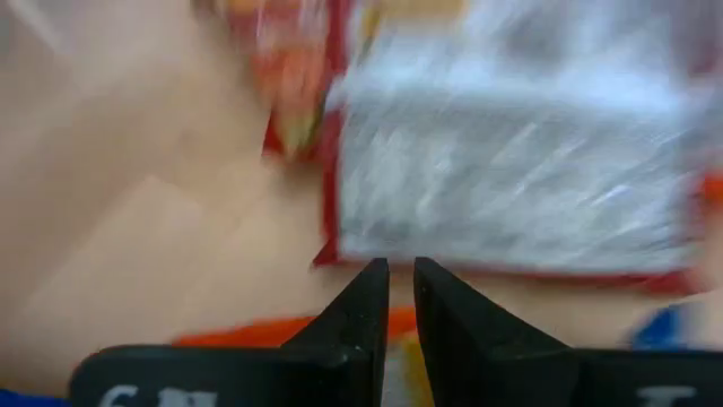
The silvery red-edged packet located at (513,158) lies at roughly 13 cm from the camera.
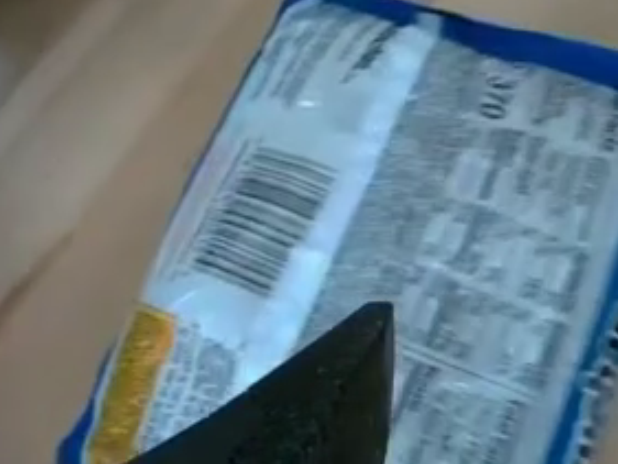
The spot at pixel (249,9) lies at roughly 22 cm from the camera.
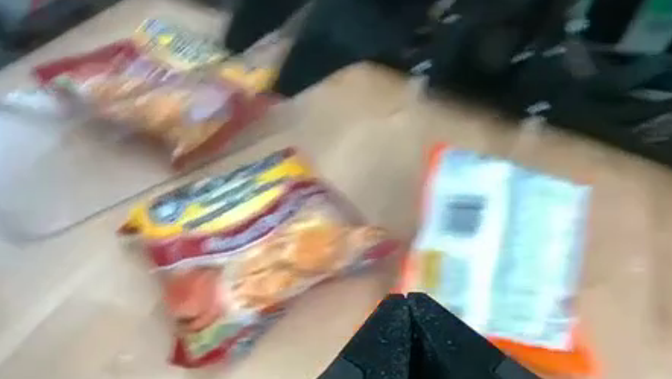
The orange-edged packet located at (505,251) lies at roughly 28 cm from the camera.
